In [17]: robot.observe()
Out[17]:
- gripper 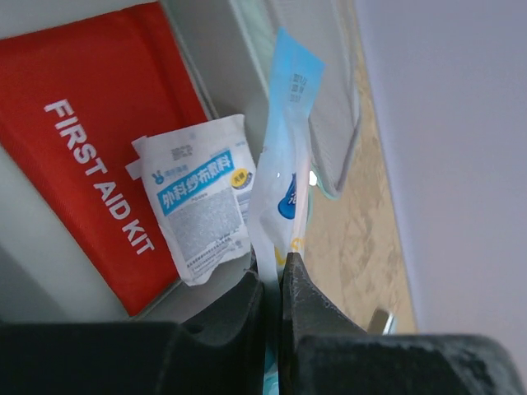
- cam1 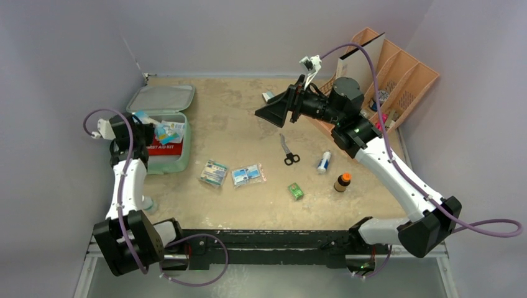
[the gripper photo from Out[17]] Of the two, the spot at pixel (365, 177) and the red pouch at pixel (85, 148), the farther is the spot at pixel (365, 177).
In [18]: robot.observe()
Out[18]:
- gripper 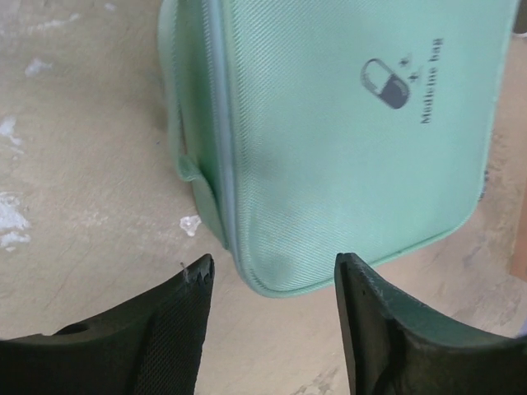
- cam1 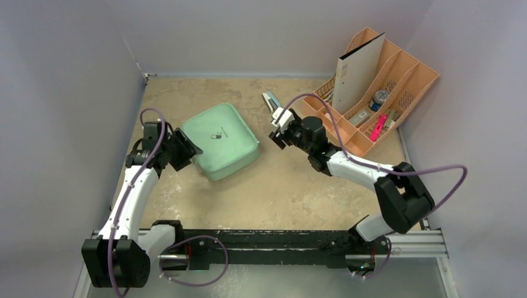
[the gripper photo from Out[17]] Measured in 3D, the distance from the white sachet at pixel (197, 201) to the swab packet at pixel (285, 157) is 16.1 cm.
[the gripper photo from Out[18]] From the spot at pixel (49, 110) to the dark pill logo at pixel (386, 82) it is 19.4 cm.
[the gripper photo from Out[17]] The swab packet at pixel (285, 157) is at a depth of 12.2 cm.
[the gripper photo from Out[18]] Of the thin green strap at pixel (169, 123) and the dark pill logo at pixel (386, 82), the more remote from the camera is the thin green strap.
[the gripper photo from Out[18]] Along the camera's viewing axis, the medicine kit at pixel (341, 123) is 19.5 cm out.
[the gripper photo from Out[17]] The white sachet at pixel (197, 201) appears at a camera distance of 27.1 cm.
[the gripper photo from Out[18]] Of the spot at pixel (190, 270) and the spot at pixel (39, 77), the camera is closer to the spot at pixel (190, 270).
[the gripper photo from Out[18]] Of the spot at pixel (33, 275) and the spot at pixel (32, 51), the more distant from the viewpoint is the spot at pixel (33, 275).
